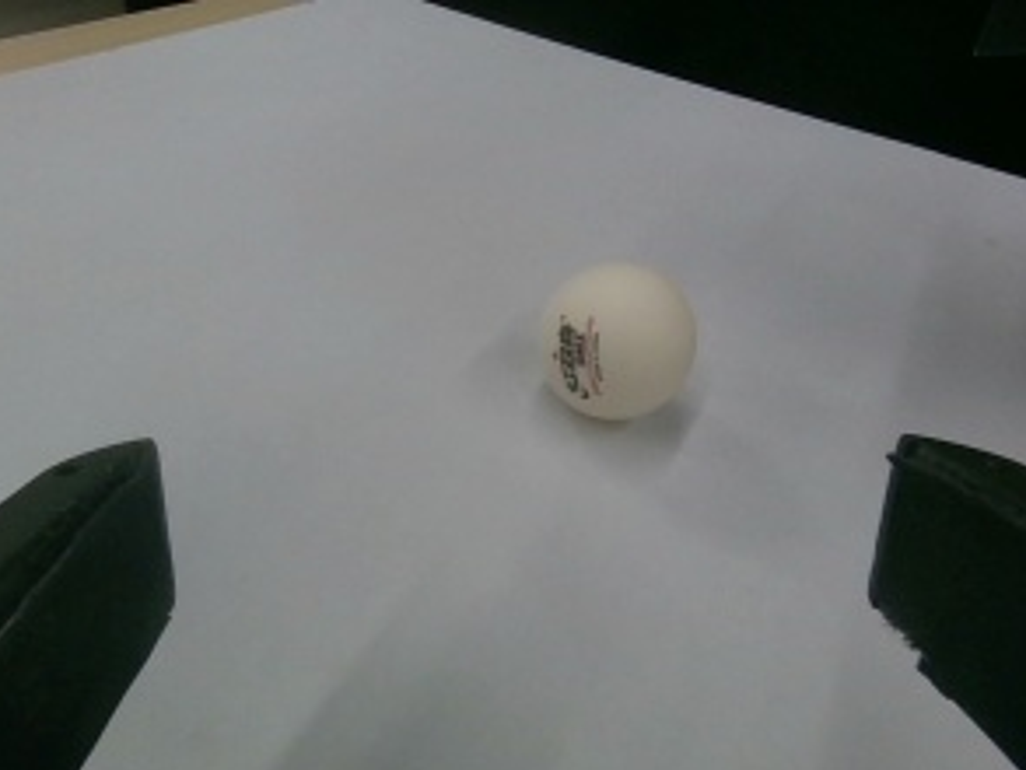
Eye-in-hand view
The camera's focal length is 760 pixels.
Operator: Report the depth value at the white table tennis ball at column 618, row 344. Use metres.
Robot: 0.178
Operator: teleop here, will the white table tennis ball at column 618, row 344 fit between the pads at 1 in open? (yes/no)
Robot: no
